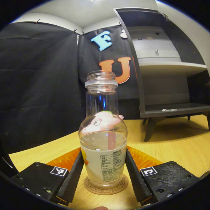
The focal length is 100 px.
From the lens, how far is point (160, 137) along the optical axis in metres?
0.33

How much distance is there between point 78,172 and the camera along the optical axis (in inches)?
3.26

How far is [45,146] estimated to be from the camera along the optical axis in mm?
323

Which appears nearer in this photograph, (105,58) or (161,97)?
(161,97)

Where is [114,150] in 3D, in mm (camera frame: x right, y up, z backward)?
(10, -56, -88)

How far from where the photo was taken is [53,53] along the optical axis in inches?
25.97

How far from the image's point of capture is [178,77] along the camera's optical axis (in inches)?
15.49

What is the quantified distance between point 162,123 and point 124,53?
0.72m

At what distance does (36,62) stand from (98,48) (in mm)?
628

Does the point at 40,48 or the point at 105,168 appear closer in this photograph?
the point at 105,168

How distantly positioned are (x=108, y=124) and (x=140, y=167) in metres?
0.07

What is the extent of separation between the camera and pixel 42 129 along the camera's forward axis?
0.63 meters

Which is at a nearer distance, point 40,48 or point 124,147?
point 124,147

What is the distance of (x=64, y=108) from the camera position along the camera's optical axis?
30.17 inches

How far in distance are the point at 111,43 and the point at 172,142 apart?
1037 mm

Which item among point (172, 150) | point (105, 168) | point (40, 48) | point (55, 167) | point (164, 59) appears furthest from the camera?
point (40, 48)

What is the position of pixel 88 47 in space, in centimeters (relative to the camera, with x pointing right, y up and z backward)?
(-19.3, 74.3, -85.3)

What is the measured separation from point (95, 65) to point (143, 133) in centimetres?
77.4

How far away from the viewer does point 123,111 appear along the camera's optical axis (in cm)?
71.8

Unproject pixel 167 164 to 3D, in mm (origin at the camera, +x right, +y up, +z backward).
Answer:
(64, -70, -61)

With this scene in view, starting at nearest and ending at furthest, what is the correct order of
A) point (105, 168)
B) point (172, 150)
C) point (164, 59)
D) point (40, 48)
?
1. point (105, 168)
2. point (172, 150)
3. point (164, 59)
4. point (40, 48)

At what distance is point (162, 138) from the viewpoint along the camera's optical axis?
0.32 metres

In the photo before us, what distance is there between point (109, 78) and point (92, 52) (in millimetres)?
956
